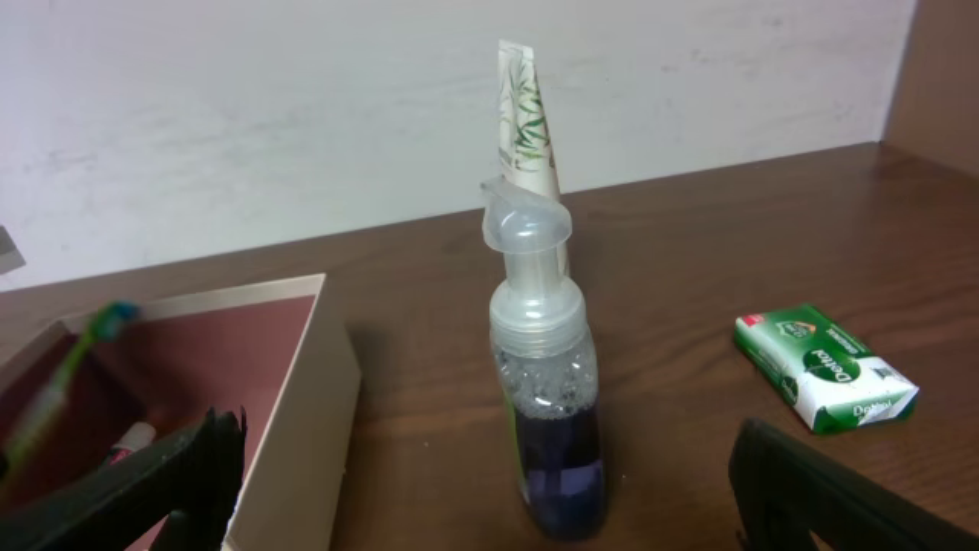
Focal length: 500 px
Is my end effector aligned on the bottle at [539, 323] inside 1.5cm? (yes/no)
No
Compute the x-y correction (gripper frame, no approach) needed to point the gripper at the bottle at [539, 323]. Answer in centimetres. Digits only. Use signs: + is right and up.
[2.0, -2.7]
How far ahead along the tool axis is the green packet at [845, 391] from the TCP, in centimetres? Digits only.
15.0
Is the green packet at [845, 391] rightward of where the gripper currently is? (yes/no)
Yes
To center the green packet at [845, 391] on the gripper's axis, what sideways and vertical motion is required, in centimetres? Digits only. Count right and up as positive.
[19.8, -10.1]
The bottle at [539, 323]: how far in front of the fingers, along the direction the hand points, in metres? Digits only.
0.095
